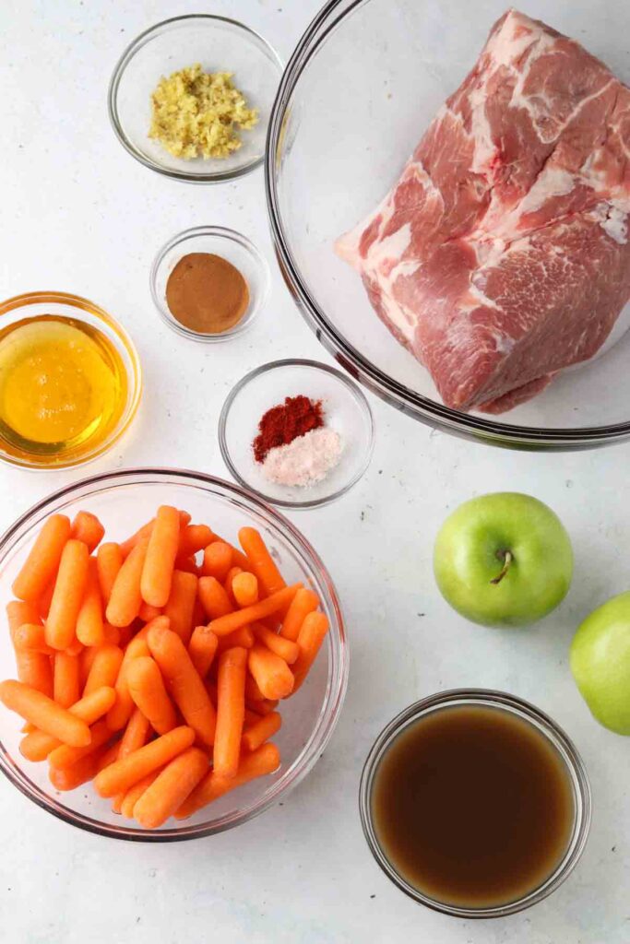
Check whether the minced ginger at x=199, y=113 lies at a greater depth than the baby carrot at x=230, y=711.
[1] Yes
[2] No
1
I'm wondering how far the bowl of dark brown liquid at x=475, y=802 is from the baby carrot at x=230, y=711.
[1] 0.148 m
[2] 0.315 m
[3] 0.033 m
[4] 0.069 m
1
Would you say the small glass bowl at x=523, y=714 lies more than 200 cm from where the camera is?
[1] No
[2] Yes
1
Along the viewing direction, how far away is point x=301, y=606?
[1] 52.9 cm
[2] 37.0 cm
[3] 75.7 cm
3
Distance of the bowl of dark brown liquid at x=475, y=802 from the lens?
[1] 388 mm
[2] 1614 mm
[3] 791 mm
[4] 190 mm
3
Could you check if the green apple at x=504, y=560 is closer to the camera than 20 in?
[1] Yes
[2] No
2
